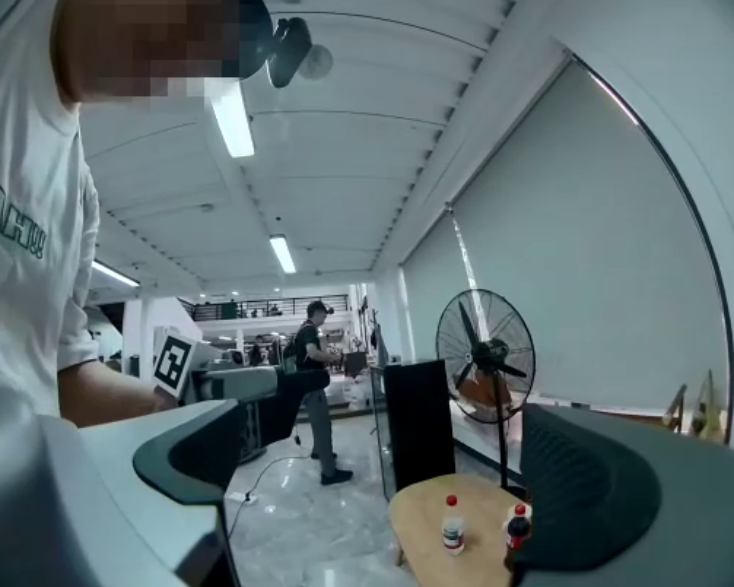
farther from camera: point <242, 171> or point <476, 389>?
Point <242, 171>
farther from camera: point <511, 237> than point <419, 266>?
No
what depth is point <369, 262> at
~442 centimeters
Camera distance of point <502, 254>?
~160 centimeters
What distance separates point <473, 117> from the camera?
~131 centimeters
